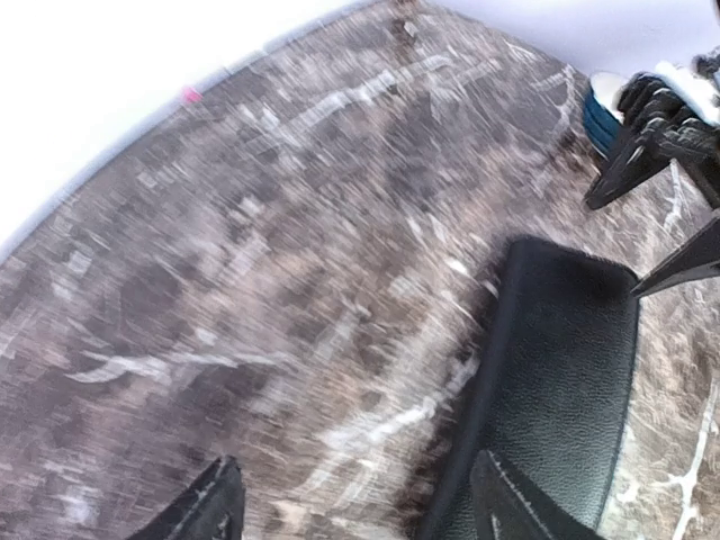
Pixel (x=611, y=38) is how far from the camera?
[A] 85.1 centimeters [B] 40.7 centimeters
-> [B] 40.7 centimeters
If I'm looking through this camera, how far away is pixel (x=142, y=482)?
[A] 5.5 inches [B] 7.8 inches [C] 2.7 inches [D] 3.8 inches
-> [B] 7.8 inches
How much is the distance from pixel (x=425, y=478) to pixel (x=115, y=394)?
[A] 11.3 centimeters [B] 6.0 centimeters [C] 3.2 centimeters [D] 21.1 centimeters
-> [D] 21.1 centimeters
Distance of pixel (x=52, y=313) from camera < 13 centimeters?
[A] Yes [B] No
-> [B] No
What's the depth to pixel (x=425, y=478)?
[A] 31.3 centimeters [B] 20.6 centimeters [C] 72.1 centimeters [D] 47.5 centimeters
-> [B] 20.6 centimeters
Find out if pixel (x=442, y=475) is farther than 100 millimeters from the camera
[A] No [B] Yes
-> [B] Yes
